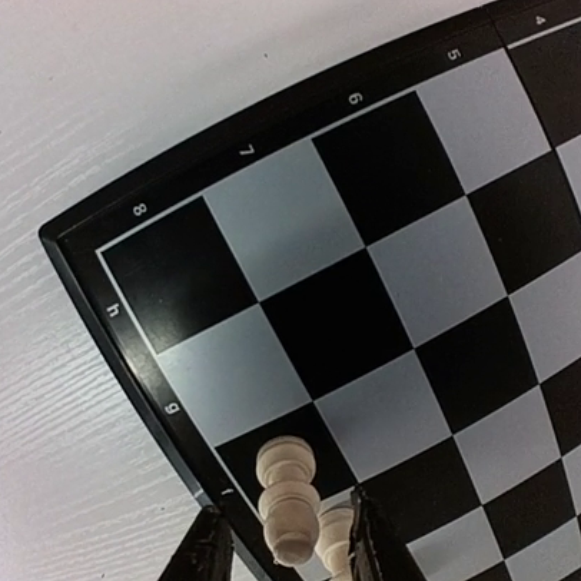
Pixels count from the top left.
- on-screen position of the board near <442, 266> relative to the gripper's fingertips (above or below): Above.
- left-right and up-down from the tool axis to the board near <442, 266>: 0.043 metres to the right, 0.032 metres up.
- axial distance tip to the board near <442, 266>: 0.056 metres.
